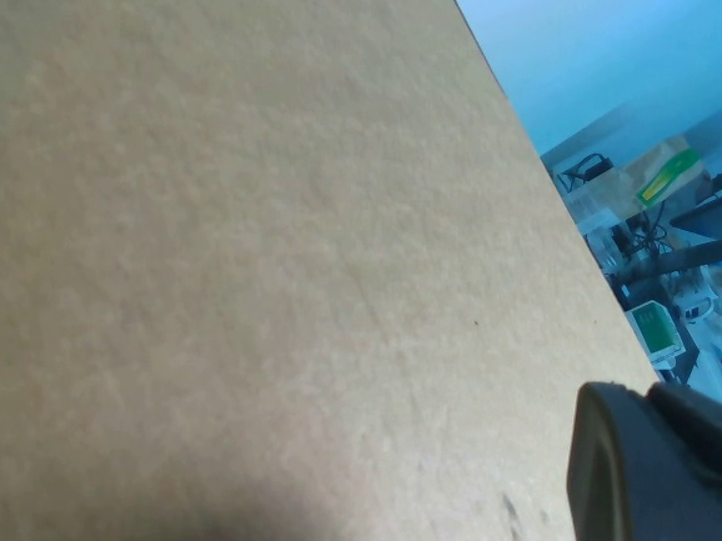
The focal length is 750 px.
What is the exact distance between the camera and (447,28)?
0.321m

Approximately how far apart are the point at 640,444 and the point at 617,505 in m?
0.013

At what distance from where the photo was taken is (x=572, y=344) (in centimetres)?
27.1

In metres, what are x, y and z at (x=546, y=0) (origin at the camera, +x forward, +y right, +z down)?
(0.755, 0.181, -0.265)

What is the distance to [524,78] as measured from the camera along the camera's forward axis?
35.07 inches

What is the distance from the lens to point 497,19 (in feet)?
2.423

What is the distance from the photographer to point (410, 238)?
220 millimetres

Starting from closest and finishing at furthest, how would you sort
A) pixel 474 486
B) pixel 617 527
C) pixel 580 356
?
1. pixel 617 527
2. pixel 474 486
3. pixel 580 356

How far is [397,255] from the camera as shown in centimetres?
21.1

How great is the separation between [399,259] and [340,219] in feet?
0.075

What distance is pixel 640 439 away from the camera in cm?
9.8

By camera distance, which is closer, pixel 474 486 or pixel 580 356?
pixel 474 486

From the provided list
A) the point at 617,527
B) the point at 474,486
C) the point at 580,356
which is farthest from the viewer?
the point at 580,356

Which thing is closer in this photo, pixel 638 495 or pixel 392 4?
pixel 638 495

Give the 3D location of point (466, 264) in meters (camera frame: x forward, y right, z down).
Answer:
(0.238, 0.033, -0.002)

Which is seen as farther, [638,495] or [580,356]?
[580,356]

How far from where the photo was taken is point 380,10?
0.909 ft

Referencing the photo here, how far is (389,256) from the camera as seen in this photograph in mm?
208

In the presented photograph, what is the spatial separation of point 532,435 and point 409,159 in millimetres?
93

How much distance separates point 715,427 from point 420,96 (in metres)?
0.187

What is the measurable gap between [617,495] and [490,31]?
719 millimetres

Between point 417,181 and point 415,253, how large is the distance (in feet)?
0.102

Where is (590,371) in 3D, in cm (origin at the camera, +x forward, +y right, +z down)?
(27.2, 8.2, 3.6)
